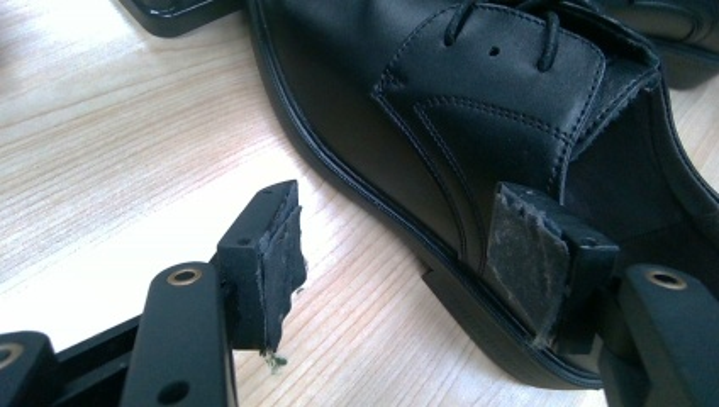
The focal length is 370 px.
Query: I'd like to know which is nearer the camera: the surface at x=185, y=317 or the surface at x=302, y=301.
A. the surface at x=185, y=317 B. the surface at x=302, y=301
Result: A. the surface at x=185, y=317
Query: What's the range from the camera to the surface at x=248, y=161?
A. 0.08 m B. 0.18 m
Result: B. 0.18 m
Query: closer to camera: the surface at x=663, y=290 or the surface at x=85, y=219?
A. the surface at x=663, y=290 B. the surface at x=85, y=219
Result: A. the surface at x=663, y=290
